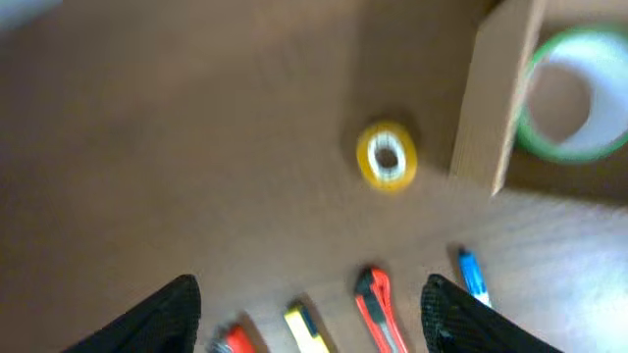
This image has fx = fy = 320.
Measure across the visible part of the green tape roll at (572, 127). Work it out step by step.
Actual size ~ 9.3 cm
Opposite edges: (572, 29), (572, 162)
Size in the image = 162 - 29 = 133 px
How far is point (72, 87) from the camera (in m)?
0.35
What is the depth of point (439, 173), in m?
0.29
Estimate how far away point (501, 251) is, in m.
0.29
